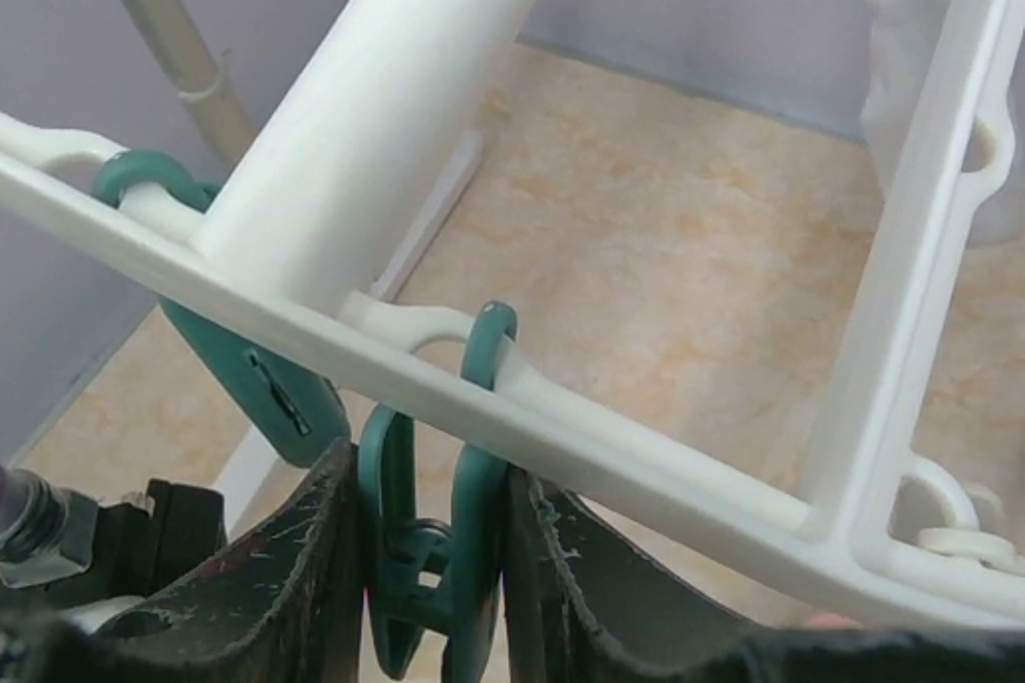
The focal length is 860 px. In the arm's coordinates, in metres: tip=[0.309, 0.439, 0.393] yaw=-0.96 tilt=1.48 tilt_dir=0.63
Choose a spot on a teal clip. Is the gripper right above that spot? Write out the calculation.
Teal clip: at (412, 546)
Spot straight below the gripper: (440, 451)
Gap right in the picture ≈ -0.001 m
Gap up in the picture ≈ -0.022 m
Picture right, in the arm's axes = (cos(yaw), sin(yaw)) = (cos(-0.96), sin(-0.96)) = (0.574, -0.819)
Picture up, in the arm's axes = (-sin(yaw), cos(yaw)) = (0.819, 0.574)
Move = gap right × picture right + gap up × picture up = -0.001 × (0.574, -0.819) + (-0.022) × (0.819, 0.574) = (-0.019, -0.012) m
Target = tip + move = (0.309, 0.439) + (-0.019, -0.012) = (0.290, 0.427) m
Length of the move = √((-0.019)² + (-0.012)²) = 0.022 m
Lined up (within 0.02 m)? 0.022 ≥ 0.02, so no
